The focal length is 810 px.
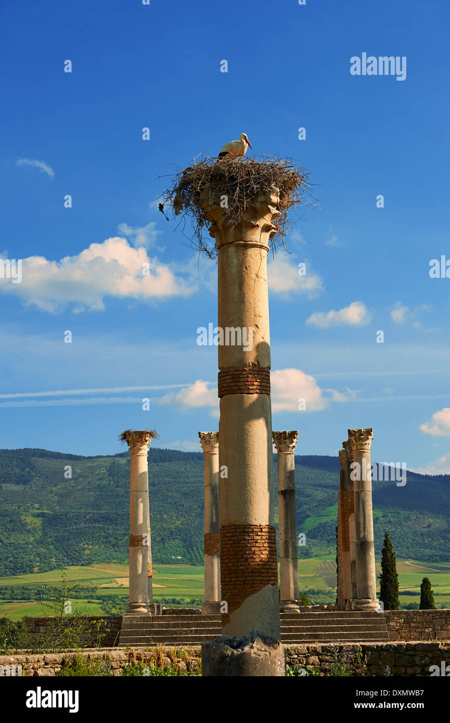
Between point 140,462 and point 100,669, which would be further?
point 140,462

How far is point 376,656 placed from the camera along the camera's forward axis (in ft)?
57.3

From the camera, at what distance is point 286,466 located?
29047 mm

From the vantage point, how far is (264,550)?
13.8m

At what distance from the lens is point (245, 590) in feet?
44.5

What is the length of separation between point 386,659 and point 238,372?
25.0 ft

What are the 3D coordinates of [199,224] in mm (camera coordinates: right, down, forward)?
(-494, -2647, 15734)

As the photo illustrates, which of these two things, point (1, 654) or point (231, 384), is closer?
point (231, 384)

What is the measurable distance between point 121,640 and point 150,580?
7208 mm

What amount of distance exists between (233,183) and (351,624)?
52.1 ft

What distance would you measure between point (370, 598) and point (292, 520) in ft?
12.3

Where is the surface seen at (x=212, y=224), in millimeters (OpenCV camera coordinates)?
(-236, -2597, 15375)

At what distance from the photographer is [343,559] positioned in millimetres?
31234

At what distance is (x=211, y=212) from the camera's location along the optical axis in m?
15.2

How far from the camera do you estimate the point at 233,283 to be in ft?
48.4

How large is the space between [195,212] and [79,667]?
8.75m

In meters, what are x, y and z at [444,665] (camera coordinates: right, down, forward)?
(4.78, 6.63, 17.69)

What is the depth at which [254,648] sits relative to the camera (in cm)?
1029

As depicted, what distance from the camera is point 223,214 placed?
15.0m

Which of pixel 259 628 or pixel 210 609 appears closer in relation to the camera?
pixel 259 628

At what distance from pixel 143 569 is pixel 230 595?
15972 mm

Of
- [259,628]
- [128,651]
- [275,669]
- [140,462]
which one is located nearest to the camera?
[275,669]

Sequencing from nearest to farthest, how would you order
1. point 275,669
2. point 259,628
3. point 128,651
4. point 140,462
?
point 275,669 → point 259,628 → point 128,651 → point 140,462
